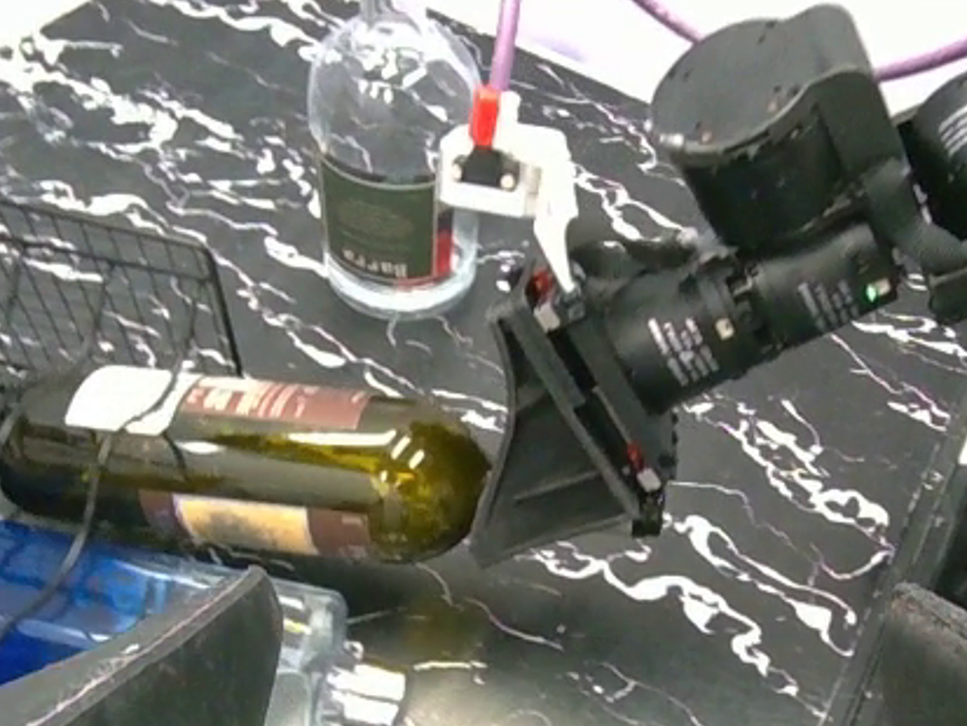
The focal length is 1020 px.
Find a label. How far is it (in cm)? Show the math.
Location: (387, 223)
Opposite edges: (324, 222), (450, 222)
Apparent span = 450 − 324 = 126 px
Real span ≈ 7.2 cm
Depth = focal length × real span / apparent span = 1020 × 7.2 / 126 = 58.3 cm
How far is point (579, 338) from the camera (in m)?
0.379
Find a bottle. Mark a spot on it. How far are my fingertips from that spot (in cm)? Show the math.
Where the fingertips would meet: pixel (569, 594), depth ≈ 14.9 cm
Bottle: pixel (249, 464), depth ≈ 42.2 cm
Ahead = object depth − fingertip depth = 42.2 − 14.9 = 27.3 cm
Right of the fingertips ≈ -13.8 cm
Down from the fingertips ≈ -2.1 cm
Straight-line distance = √(ahead² + right² + down²) = √(27.3² + (-13.8)² + (-2.1)²) = 30.7 cm
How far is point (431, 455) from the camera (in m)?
0.427
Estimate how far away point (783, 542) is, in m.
0.558
